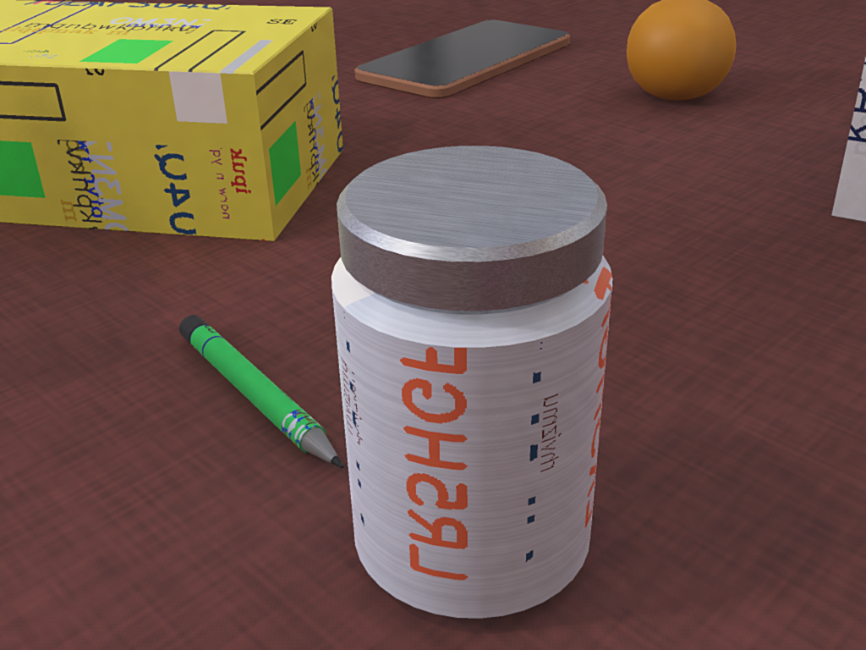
Q1. Less than 200 centimeters between the lens and the phone near (x=462, y=58)? Reply YES or NO.
A1. YES

Q2. What's the distance between the jar near (x=472, y=373) and the pen near (x=259, y=389)? Use a full sentence.
A2. The actual distance between the jar near (x=472, y=373) and the pen near (x=259, y=389) is close to 13.4 centimeters.

Q3. What's the depth of the pen near (x=259, y=389) in this frame? Use a full sentence.
A3. The z-distance from the camera to the pen near (x=259, y=389) is 30.9 centimeters.

